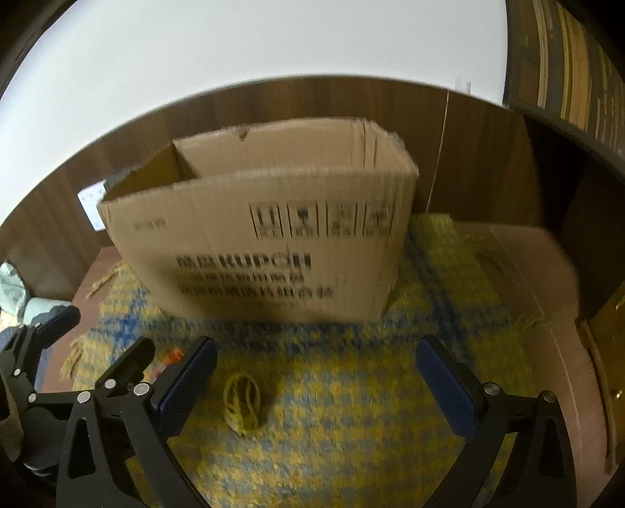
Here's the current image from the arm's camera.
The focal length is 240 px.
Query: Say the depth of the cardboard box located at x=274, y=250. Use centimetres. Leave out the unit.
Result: 15
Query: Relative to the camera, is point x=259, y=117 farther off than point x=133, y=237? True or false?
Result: true
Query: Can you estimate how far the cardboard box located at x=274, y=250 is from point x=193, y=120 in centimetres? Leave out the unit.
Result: 22
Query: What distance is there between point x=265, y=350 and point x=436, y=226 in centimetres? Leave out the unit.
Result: 28
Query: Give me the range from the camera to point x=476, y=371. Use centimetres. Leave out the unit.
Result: 17
